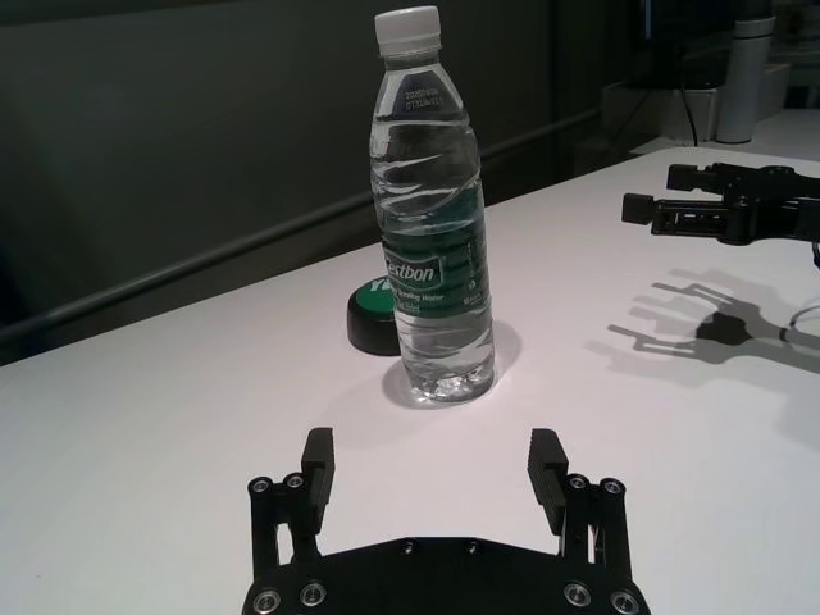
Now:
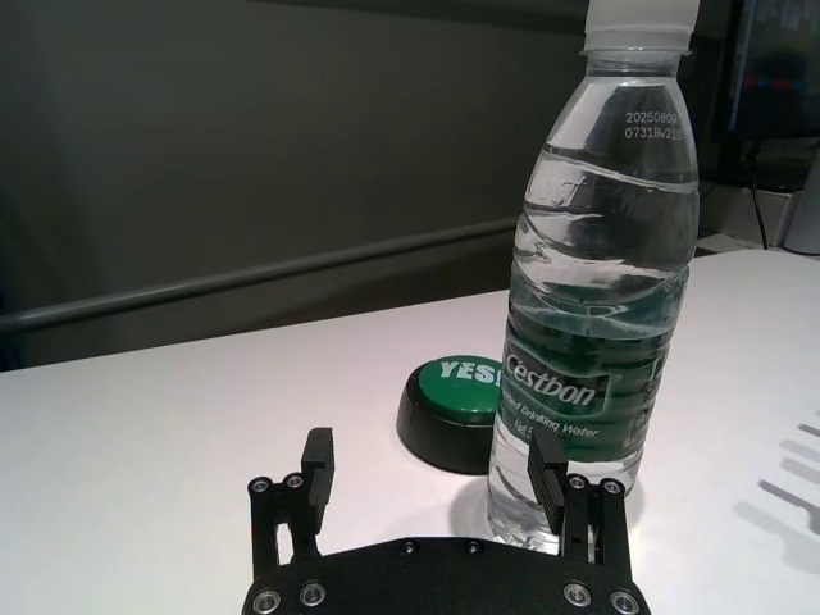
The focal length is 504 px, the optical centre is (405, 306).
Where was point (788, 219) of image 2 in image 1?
[716, 113]
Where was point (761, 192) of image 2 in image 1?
[690, 92]
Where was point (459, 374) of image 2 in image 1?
[383, 287]
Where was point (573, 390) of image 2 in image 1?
[420, 271]
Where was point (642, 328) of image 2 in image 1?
[450, 224]
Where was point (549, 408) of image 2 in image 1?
[411, 286]
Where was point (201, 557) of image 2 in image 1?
[217, 432]
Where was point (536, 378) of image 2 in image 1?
[399, 269]
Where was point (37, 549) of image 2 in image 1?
[109, 444]
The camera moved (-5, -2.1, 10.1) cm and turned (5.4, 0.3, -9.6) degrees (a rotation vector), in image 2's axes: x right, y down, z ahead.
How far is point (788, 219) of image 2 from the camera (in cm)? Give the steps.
Match in image 1: (716, 113)
Lens distortion: small
Without the rotation = (716, 113) rotated by (-5.4, -0.3, 9.6) degrees = (727, 218)
Disparity in x = 727 - 788 = -61 px
Pixels from centre = 727 - 405 = 322 px
Depth = (focal length * move right - pixels from centre * move ahead) / disparity = (504 * (-5) - 322 * 10.1) / (-61) = (-2520 - 3252.2) / (-61) = -5772.2 / (-61) = 94.6 cm
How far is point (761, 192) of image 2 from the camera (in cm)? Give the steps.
Match in image 1: (690, 92)
Lens distortion: small
Without the rotation = (690, 92) rotated by (-5.4, -0.3, 9.6) degrees = (705, 194)
Disparity in x = 705 - 761 = -56 px
Pixels from centre = 705 - 405 = 300 px
Depth = (focal length * move right - pixels from centre * move ahead) / disparity = (504 * (-5) - 300 * 10.1) / (-56) = (-2520 - 3030) / (-56) = -5550 / (-56) = 99.1 cm
